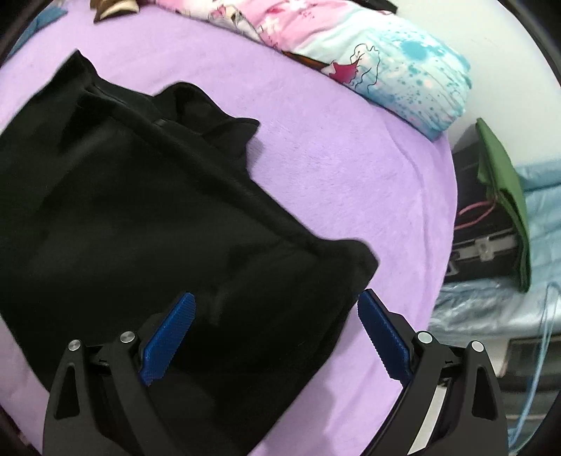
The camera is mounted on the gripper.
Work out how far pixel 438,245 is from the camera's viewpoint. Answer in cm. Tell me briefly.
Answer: Maybe 27.4 cm.
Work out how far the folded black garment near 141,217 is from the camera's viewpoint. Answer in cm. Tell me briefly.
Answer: Maybe 15.2 cm.
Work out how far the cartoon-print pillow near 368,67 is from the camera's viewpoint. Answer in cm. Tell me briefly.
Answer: Maybe 27.3 cm.
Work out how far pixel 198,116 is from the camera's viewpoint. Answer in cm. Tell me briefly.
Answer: Maybe 21.6 cm.
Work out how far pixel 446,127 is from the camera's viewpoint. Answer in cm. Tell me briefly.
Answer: Maybe 28.1 cm.
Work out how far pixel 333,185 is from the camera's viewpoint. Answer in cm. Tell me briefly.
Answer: Maybe 24.9 cm.
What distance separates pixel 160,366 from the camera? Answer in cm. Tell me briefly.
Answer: Looks like 6.5 cm.
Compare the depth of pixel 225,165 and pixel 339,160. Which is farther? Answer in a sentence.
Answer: Pixel 339,160 is the more distant one.
